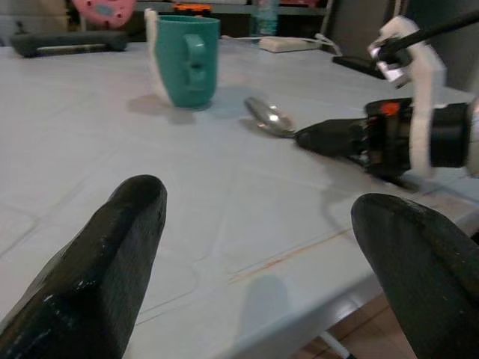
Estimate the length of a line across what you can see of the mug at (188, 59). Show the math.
Real span ≈ 7.6 cm
Edge pixels: (150, 58), (217, 61)
Apparent span = √((217 − 150)² + (61 − 58)²) = 67 px
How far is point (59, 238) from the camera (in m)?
0.185
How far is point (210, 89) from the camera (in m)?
0.358
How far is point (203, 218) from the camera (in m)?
0.210
